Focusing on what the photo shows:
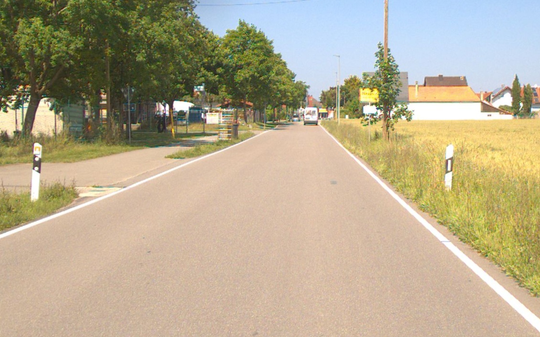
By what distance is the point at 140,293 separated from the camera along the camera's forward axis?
6919mm

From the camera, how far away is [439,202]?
12296 millimetres

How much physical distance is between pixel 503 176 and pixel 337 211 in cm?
478

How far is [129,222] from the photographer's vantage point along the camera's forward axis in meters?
11.5

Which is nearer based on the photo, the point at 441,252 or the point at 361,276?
the point at 361,276

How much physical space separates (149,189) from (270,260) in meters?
8.52

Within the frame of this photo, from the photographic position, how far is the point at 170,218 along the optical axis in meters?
11.9

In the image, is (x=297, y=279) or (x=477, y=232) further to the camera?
(x=477, y=232)

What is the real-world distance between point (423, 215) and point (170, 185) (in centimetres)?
714

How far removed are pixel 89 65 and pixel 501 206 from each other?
34.6m

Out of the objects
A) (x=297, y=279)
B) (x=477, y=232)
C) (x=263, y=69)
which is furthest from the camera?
(x=263, y=69)

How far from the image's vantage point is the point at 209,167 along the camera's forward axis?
77.2ft

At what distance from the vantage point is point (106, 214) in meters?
12.5

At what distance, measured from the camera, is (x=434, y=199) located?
12631 mm

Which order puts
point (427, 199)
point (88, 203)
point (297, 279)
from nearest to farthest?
point (297, 279)
point (427, 199)
point (88, 203)

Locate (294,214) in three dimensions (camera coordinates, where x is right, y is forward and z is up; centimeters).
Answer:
(40, 1247, -70)

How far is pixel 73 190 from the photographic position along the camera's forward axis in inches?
598

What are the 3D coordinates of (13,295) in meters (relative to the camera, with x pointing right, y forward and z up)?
(-2.22, 6.96, -1.04)

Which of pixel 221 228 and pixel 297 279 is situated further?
pixel 221 228

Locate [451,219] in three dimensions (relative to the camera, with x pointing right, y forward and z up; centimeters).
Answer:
(262, 1104, -70)

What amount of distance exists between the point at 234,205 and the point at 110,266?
5.62 metres

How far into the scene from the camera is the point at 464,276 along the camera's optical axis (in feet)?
24.6

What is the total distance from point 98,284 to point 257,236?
10.7 ft
